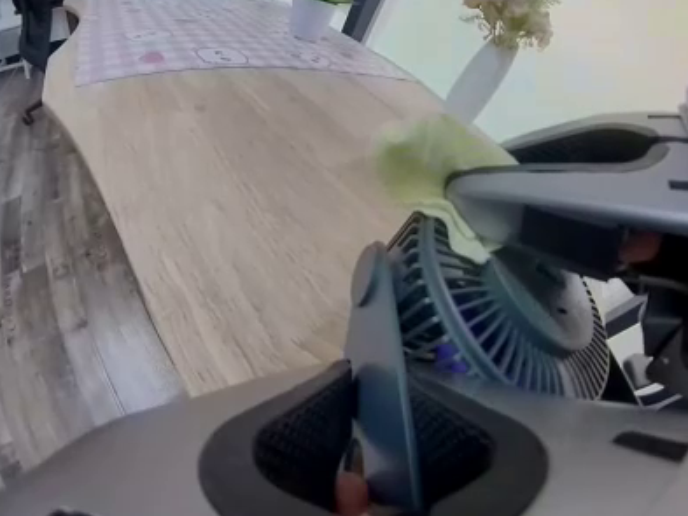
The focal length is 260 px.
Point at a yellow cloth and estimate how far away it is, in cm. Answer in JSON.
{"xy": [421, 153], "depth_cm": 11.2}
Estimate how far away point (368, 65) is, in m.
0.571
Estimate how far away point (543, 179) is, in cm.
8.2
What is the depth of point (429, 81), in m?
1.035
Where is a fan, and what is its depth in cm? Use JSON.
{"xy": [517, 320], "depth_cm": 9.9}
